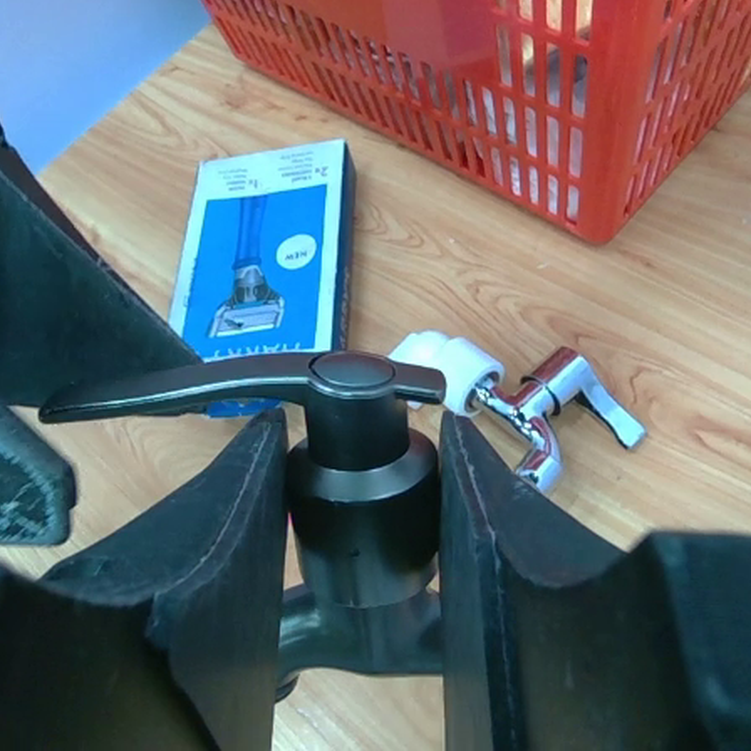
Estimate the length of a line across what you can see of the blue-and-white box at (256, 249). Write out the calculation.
True span ≈ 11.9 cm
Edge pixels: (182, 247), (351, 253)
Span in pixels = √((351 - 182)² + (253 - 247)²) = 169 px
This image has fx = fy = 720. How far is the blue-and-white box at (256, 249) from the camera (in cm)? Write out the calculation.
Depth = focal length · true span / span in pixels = 720 · 11.9 / 169 = 50.7 cm
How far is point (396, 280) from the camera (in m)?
0.478
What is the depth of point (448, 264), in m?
0.477
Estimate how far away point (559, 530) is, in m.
0.086
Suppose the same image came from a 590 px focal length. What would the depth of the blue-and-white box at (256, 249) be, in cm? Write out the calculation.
Depth = focal length · true span / span in pixels = 590 · 11.9 / 169 = 41.5 cm
